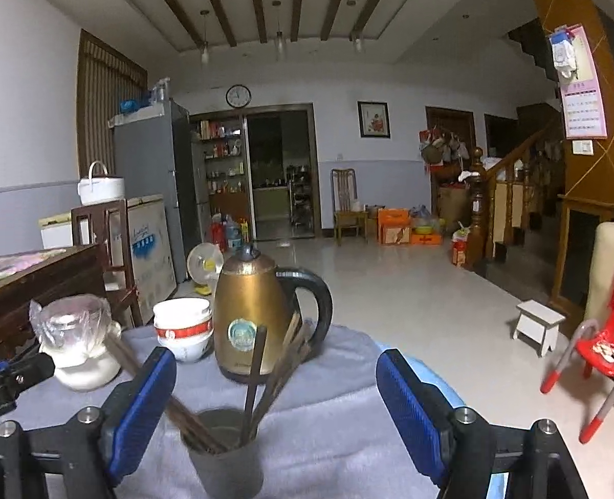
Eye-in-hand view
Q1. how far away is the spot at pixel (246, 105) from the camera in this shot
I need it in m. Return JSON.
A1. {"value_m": 4.333}

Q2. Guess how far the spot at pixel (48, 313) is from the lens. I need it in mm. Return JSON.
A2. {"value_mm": 418}

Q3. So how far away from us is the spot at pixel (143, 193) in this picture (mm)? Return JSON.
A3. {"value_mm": 2662}

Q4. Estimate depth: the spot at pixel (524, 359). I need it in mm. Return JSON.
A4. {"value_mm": 1376}

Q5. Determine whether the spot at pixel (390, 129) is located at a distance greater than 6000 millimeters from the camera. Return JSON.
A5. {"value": false}

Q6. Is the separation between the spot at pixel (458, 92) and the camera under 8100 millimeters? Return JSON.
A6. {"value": true}

